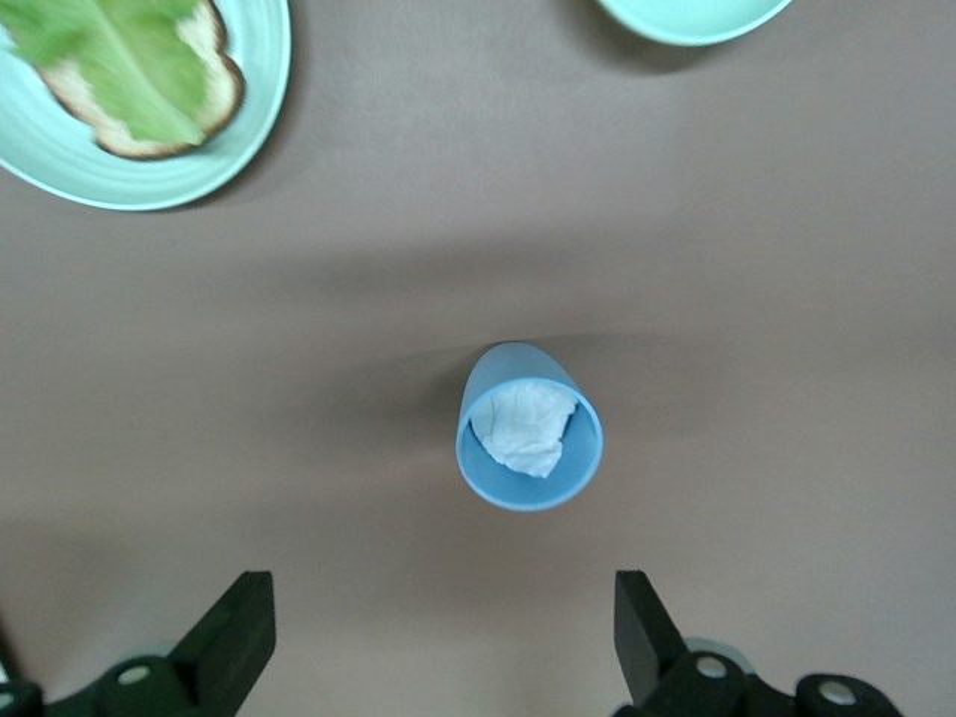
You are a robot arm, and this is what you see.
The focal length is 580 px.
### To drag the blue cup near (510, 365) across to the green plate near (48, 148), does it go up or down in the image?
Up

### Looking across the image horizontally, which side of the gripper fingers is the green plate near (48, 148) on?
Left

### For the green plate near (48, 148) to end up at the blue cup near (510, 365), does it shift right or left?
Right

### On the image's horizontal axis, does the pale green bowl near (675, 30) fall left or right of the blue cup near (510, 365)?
Right

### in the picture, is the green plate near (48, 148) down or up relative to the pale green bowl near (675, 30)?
Down

